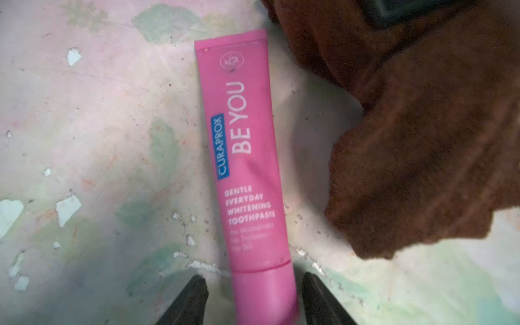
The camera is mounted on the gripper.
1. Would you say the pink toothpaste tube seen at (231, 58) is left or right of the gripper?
left
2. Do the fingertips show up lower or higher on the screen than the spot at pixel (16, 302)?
higher
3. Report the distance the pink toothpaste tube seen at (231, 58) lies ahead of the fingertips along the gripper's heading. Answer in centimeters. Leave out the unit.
6.0
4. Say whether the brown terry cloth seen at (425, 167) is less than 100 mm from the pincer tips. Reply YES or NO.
YES
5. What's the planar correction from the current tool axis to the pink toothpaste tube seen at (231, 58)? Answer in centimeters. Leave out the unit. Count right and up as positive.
[-1.3, 9.6]
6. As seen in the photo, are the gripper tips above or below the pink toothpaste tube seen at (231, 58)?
below
